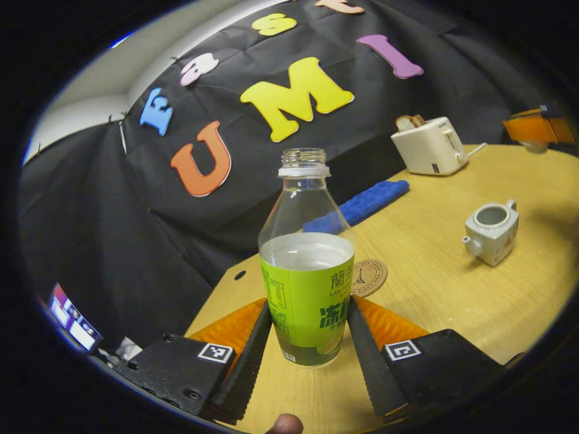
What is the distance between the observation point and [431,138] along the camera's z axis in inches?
13.06

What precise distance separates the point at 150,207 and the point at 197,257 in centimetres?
37.4

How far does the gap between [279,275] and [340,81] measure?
2.435 feet

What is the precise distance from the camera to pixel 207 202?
0.728 m

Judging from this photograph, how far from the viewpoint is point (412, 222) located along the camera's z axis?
32.0 centimetres

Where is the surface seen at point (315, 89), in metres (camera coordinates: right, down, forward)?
(0.076, -0.509, 0.532)

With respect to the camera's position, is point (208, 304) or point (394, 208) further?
point (208, 304)

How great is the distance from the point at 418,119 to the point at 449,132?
11.0 cm

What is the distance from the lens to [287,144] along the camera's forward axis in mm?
617

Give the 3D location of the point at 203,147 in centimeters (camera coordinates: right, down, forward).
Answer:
(-35.3, -31.6, 68.1)

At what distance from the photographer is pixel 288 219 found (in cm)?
10.5

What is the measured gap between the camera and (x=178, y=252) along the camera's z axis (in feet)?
2.506

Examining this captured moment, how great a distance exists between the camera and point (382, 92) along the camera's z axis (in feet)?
1.631

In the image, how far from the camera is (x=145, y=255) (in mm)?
646

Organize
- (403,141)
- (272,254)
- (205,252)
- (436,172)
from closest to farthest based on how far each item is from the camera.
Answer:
(272,254), (436,172), (403,141), (205,252)

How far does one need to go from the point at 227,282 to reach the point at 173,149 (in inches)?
26.74

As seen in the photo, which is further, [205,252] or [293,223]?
[205,252]

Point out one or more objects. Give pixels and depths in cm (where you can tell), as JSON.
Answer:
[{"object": "white teapot", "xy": [491, 232]}, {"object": "uncapped clear water bottle", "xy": [307, 289]}, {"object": "round cork coaster", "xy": [368, 276], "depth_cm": 25.7}]
